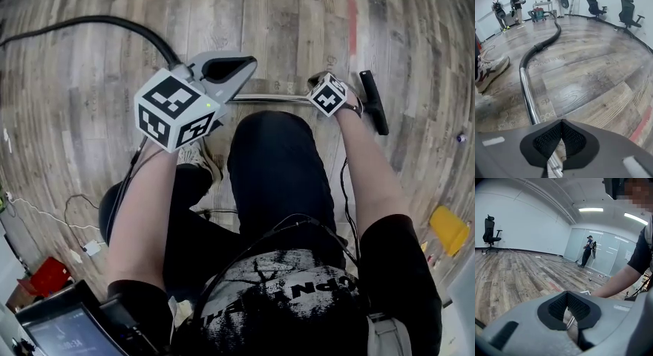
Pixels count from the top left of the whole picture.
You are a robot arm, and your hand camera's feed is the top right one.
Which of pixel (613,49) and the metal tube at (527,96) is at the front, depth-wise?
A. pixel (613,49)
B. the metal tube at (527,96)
B.
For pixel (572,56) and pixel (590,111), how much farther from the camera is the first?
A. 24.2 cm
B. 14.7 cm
B.
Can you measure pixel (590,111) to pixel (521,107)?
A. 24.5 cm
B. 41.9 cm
A.
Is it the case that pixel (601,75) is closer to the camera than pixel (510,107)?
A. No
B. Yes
A.
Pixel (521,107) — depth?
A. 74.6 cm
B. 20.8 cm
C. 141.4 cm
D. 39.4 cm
B.
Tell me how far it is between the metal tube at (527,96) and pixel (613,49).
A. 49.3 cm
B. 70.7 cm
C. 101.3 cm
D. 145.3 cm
B.
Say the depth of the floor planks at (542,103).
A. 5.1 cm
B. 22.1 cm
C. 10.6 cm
B.
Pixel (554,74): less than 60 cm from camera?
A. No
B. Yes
B.
